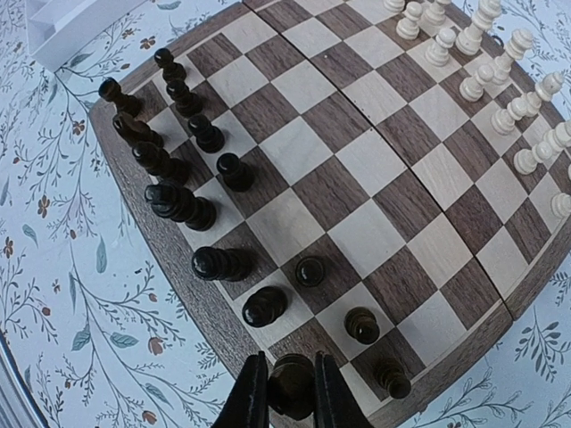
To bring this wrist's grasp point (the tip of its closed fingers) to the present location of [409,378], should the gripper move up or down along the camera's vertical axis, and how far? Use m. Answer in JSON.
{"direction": "down", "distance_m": 0.035}

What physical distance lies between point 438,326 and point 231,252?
11.4 centimetres

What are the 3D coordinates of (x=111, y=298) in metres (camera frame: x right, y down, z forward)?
(-0.121, 0.060, 0.181)

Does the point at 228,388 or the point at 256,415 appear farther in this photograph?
the point at 228,388

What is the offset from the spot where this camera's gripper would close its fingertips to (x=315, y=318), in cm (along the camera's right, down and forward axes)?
(1.3, 0.1, 5.2)

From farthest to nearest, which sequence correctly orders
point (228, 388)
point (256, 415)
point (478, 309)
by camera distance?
point (228, 388)
point (478, 309)
point (256, 415)

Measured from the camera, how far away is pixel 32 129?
0.717ft

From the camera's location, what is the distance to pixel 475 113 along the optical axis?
0.16 m

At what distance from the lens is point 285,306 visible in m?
0.14

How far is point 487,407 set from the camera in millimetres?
146

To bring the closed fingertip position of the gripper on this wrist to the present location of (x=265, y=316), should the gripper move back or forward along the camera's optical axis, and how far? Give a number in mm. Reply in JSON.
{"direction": "forward", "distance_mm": 18}

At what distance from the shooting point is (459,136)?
0.16 m

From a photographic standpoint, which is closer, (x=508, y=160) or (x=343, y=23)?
(x=508, y=160)

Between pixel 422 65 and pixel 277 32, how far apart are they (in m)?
0.10

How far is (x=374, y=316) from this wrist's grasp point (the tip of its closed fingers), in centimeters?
6.2

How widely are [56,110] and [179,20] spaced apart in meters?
0.14

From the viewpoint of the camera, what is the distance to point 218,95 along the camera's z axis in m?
0.17

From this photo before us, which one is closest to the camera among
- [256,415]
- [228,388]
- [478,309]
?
[256,415]

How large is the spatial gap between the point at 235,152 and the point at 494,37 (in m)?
0.25

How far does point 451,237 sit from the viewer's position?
147mm

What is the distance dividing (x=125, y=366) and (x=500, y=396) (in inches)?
10.25

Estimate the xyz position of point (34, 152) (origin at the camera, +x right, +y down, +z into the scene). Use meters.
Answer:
(-0.236, -0.056, 0.213)

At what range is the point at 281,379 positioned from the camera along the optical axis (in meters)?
0.08

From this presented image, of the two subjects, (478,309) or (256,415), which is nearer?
(256,415)

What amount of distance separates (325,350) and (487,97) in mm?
186

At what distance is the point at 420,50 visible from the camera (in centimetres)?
17.2

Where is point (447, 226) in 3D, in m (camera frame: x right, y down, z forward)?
(0.086, 0.008, 0.148)
